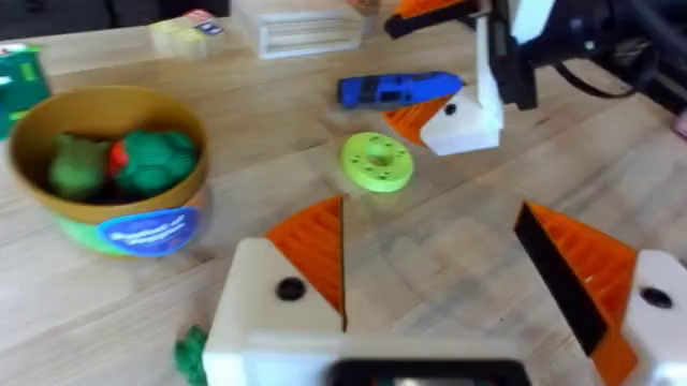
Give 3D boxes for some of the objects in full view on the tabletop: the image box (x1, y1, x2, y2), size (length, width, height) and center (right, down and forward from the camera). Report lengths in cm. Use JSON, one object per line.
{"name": "lime green ring", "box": [339, 132, 413, 192], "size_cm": [8.6, 8.1, 2.2], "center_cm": [3.9, -3.4, 48.0]}

